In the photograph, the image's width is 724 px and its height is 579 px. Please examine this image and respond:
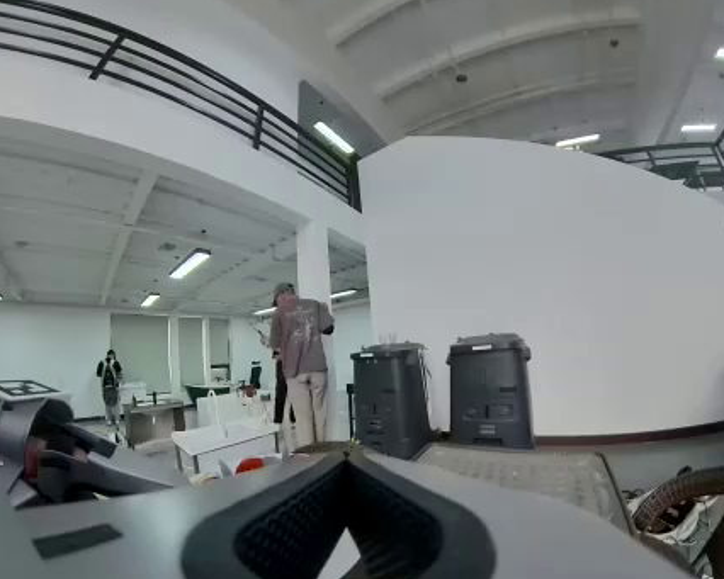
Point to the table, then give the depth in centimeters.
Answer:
(522,476), 54.3 centimeters

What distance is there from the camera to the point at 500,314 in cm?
213.8

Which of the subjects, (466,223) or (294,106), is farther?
(294,106)

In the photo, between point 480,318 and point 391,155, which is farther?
point 391,155

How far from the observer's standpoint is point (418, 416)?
6.013 ft

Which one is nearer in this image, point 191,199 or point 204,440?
point 204,440

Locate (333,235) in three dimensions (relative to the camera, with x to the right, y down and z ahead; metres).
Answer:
(-0.291, -0.575, 2.683)

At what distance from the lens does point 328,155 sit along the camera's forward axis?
10.071 ft

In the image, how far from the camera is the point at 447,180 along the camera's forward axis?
2613 millimetres

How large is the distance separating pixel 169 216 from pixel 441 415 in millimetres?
3307

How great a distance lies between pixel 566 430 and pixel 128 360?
22.031 ft

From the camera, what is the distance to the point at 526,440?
132.1cm

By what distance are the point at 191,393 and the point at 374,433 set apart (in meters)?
4.558

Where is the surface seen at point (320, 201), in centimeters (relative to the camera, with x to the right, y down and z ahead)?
(-40.7, -88.5, 250.3)

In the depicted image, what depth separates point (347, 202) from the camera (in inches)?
127.69

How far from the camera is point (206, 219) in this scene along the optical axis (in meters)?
2.377

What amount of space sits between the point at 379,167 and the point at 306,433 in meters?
3.035

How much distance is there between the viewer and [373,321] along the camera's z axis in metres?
2.831
